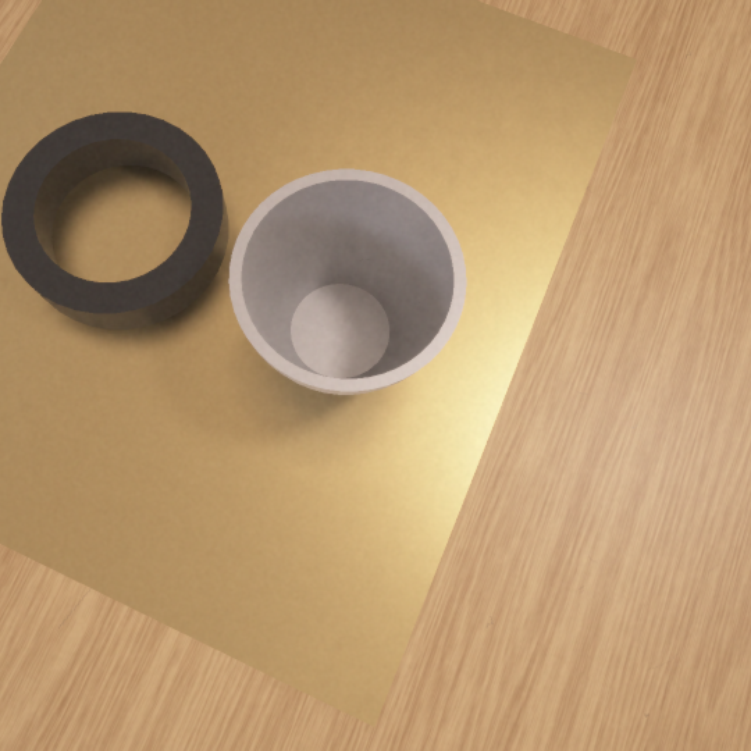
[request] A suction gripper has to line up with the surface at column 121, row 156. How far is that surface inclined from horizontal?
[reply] about 90°
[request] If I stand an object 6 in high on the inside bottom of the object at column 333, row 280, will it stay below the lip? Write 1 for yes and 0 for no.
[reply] 0
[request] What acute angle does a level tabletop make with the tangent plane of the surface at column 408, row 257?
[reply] about 76°
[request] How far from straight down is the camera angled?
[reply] about 15°
